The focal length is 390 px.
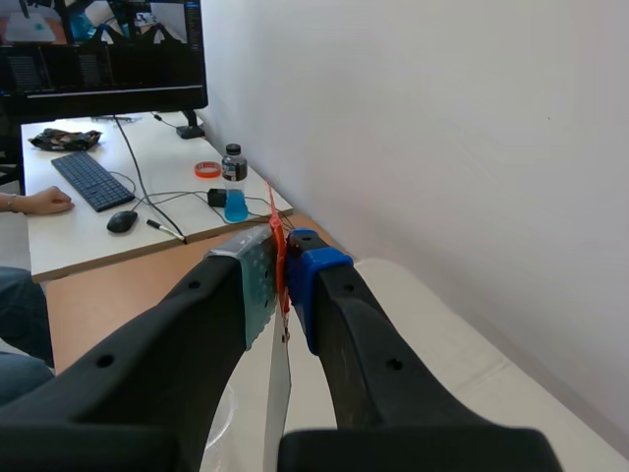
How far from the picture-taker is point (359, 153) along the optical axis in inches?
35.77

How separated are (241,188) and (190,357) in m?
1.04

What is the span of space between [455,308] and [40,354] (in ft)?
4.06

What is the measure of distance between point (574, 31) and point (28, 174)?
1461 millimetres

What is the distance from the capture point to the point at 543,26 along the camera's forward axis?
51.4cm

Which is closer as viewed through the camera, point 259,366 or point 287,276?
point 287,276

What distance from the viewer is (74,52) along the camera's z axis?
3.660ft

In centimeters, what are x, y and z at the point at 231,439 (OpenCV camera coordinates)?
(-9.8, 22.5, 41.7)

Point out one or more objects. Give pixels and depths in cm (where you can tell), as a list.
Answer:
- monitor (99, 50): 114.5 cm
- plate (277, 394)

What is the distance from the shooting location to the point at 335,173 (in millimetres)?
1009

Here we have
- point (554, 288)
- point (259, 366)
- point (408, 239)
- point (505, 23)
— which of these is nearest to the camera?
point (259, 366)

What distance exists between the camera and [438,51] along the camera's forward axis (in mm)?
657

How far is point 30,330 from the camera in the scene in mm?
1119

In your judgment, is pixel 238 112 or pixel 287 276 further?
pixel 238 112

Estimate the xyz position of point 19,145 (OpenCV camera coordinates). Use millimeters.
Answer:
(-1620, -476, 2036)

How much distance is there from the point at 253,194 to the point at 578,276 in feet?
3.04

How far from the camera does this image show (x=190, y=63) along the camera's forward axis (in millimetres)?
1284

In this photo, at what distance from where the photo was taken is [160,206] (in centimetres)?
113.8
